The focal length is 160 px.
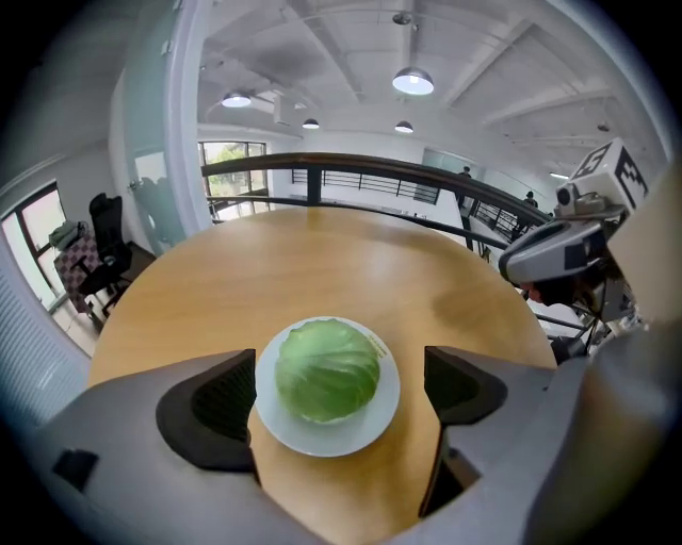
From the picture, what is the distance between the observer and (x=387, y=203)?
557.4 cm

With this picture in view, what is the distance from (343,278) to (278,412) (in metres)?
0.227

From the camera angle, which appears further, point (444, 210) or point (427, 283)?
point (444, 210)

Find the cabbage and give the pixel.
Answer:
(327, 370)

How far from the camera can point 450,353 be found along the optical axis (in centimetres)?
8.0

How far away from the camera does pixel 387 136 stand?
173.04 inches

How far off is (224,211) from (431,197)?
23.215 ft

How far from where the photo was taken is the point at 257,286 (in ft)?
0.850

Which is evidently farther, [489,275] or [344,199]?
[344,199]

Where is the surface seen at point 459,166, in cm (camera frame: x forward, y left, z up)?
(464.9, -456.2, 400.8)

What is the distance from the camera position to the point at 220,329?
185 millimetres

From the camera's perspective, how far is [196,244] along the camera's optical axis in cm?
36.8

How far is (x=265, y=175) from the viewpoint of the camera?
5.336 meters

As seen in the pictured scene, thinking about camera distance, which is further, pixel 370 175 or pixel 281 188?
pixel 281 188

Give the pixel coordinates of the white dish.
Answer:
(319, 443)

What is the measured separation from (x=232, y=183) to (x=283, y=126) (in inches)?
107.38

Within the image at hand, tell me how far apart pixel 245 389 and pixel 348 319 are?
16.3cm

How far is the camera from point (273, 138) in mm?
4520

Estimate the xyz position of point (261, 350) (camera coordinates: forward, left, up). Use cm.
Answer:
(17.2, 9.6, -9.7)
